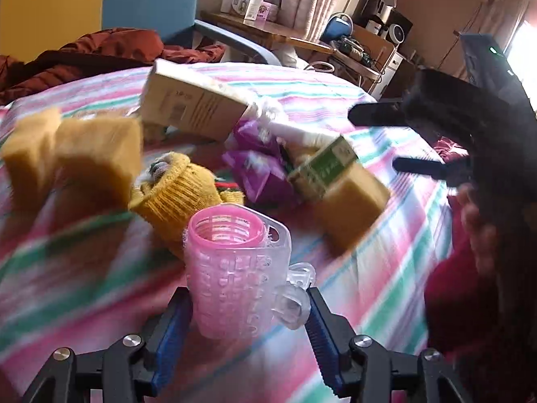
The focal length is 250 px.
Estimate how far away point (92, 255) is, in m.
0.143
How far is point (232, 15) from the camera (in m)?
0.943
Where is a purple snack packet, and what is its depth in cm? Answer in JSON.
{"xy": [259, 174], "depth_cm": 19.1}
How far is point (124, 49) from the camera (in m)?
0.372
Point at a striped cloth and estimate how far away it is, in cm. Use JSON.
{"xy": [77, 276], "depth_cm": 13.1}
